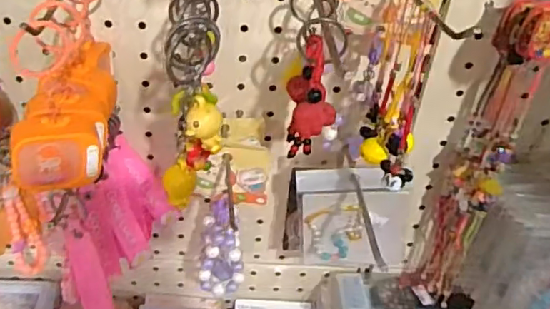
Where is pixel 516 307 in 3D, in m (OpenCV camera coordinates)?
(0.178, 0.113, 0.450)

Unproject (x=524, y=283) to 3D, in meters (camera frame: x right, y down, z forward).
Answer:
(0.180, 0.093, 0.442)

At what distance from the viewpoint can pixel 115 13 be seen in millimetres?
384

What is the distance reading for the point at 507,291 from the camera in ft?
1.490

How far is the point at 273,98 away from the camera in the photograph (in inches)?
17.20

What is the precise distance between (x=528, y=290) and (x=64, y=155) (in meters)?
0.347

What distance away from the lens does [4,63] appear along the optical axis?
15.76 inches

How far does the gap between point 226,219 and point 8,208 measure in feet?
0.588

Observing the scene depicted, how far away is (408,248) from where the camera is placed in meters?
0.566

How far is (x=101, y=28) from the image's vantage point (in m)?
0.387

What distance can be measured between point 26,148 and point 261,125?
7.46 inches

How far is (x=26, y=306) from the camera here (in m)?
0.521

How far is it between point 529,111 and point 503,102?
0.062 m

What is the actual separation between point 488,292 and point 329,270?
0.155m

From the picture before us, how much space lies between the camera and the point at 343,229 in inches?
18.28

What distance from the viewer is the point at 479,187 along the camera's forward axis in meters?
0.440

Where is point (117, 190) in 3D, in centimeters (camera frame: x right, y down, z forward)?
(-12.3, 2.7, 42.0)
